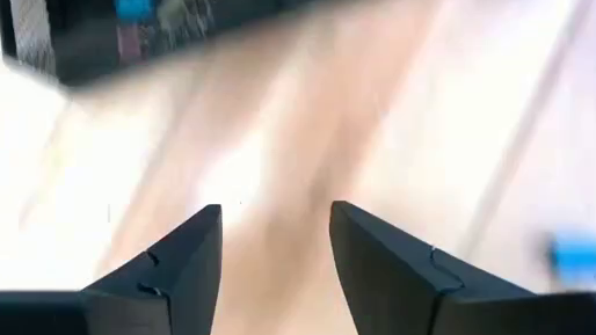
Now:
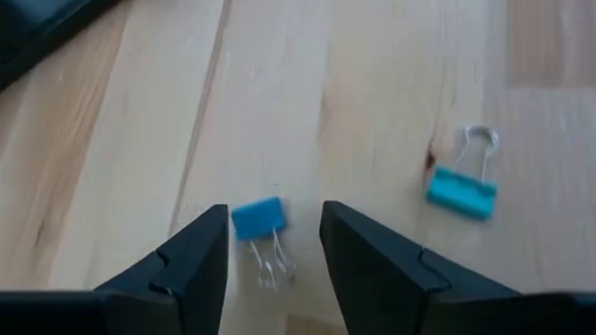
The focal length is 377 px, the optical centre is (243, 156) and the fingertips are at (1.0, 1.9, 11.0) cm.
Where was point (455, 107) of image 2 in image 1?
out of view
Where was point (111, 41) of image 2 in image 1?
[420, 19]
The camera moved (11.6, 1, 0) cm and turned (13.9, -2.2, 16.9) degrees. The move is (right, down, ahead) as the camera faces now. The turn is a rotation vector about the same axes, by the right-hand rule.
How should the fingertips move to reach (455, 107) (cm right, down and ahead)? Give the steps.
Match in image 1: out of view, so can't triangulate
Depth by eye ~ 10.4 cm
Right of the camera = (x - centre x) * depth / focal length = (455 - 243) * 10.4 / 377 = 5.8 cm
Down from the camera = (y - centre y) * depth / focal length = (107 - 156) * 10.4 / 377 = -1.4 cm
From the fingertips = (right, down, depth) - fingertips = (5.8, -1.4, 10.4) - (1.0, 1.9, 11.0) = (4.8, -3.3, -0.6) cm
Between the fingers? no
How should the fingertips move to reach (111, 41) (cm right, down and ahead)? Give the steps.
Match in image 1: (420, 19)
Lens distortion: small
Corrected for the turn = (420, 19) rotated by (-13.9, 2.2, -16.9) degrees = (392, 69)
Disparity in x = 392 - 111 = 281 px
Pixels from centre = 392 - 243 = 149 px
Depth = (focal length * move right - pixels from centre * move ahead) / disparity = (377 * 11.6 - 149 * 0) / 281 = (4373.2 - 0) / 281 = 4373.2 / 281 = 15.6 cm
Right of the camera = (x - centre x) * depth / focal length = (111 - 243) * 15.6 / 377 = -5.5 cm
Down from the camera = (y - centre y) * depth / focal length = (41 - 156) * 15.6 / 377 = -4.8 cm
From the fingertips = (right, down, depth) - fingertips = (-5.5, -4.8, 15.6) - (1.0, 1.9, 11.0) = (-6.5, -6.7, 4.6) cm
Between the fingers? no
